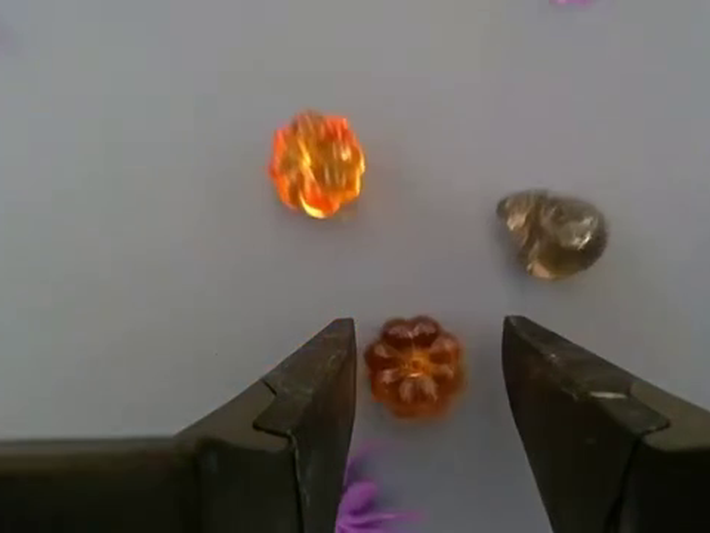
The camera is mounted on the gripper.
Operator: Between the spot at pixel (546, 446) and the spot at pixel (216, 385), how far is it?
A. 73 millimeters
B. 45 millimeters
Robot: A.
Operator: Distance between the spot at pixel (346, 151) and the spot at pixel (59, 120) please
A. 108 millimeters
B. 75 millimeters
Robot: B.
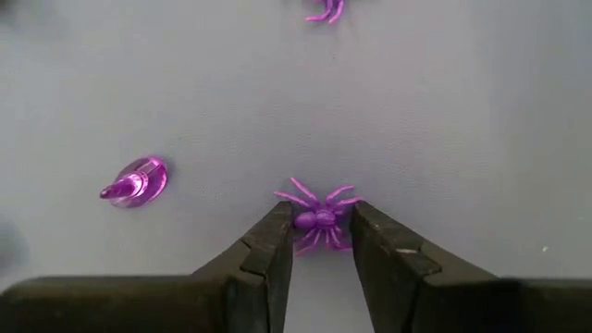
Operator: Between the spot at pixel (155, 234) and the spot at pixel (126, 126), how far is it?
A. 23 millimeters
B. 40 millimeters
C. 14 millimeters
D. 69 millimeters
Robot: B.
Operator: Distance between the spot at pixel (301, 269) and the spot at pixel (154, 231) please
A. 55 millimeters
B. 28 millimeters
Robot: A.
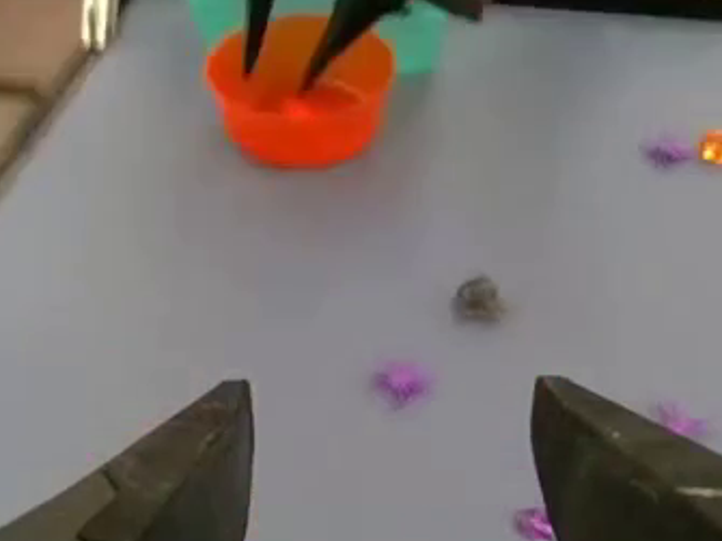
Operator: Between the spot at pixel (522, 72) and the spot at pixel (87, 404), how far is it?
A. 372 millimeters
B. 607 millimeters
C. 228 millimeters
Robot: A.
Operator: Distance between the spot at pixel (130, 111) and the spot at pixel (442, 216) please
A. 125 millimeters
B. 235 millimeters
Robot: B.
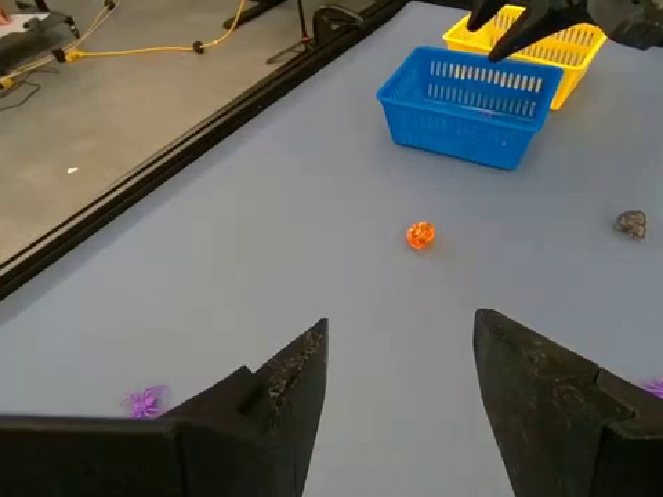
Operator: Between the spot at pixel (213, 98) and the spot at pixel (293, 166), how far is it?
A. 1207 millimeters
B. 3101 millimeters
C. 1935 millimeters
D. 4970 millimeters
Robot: C.
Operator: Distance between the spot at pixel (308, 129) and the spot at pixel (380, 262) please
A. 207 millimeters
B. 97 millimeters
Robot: A.
